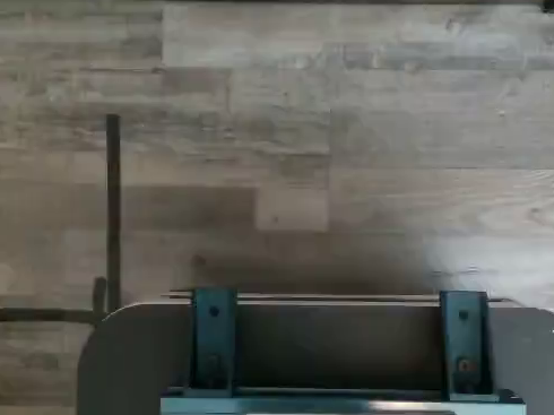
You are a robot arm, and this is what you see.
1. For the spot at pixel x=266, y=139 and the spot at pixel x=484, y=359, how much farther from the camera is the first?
The spot at pixel x=266, y=139 is more remote from the camera than the spot at pixel x=484, y=359 by 38.1 centimeters.
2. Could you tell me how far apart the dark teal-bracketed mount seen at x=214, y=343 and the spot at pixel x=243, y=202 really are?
The distance separating the dark teal-bracketed mount seen at x=214, y=343 and the spot at pixel x=243, y=202 is roughly 38.1 centimeters.
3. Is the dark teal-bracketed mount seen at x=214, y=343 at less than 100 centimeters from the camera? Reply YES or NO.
YES
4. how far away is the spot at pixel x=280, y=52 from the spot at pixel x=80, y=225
Measured in 3D, the distance from the spot at pixel x=80, y=225 to the spot at pixel x=280, y=52 is 38.6 centimeters.
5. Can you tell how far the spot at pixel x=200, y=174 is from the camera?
The z-distance from the camera to the spot at pixel x=200, y=174 is 99.6 centimeters.
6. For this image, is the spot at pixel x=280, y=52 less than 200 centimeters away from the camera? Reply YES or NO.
YES
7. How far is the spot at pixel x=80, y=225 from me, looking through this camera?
From the lens, the spot at pixel x=80, y=225 is about 100.3 centimeters away.
